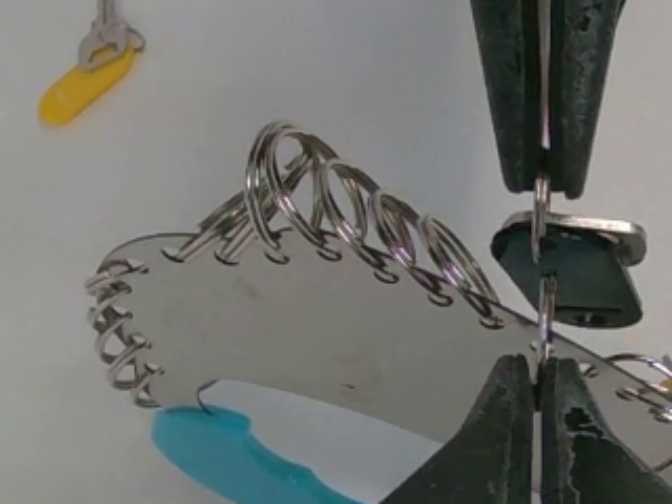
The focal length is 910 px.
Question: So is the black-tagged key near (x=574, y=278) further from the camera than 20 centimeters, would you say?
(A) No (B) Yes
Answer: (A) No

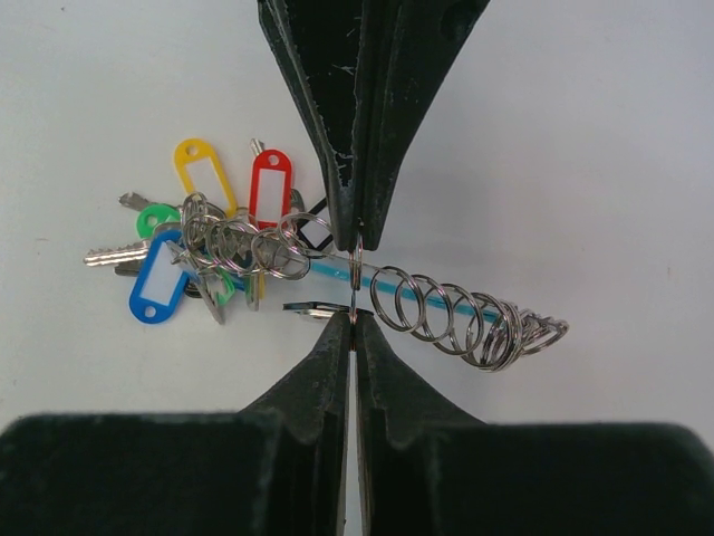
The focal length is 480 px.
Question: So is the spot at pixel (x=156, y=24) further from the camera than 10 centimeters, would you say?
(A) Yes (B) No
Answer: (A) Yes

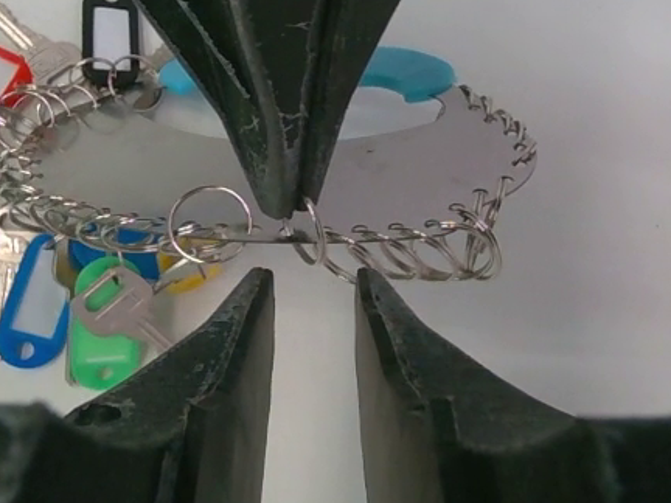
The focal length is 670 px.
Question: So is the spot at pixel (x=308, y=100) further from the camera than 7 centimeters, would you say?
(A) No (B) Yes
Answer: (B) Yes

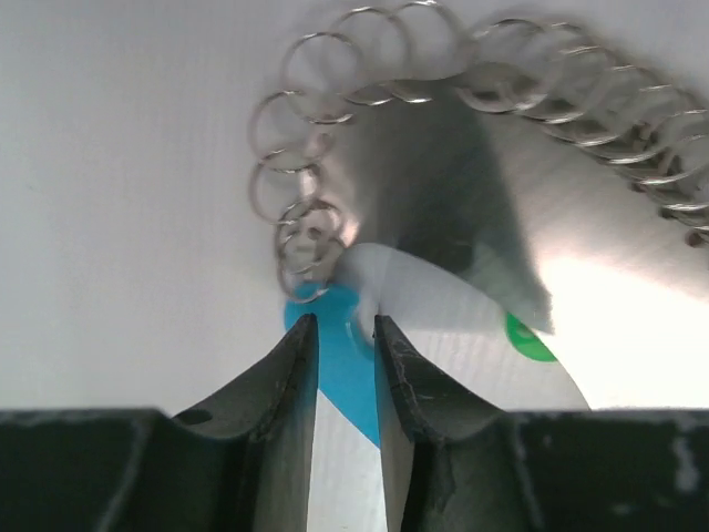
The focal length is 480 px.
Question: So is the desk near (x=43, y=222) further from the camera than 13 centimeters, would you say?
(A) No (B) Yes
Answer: (B) Yes

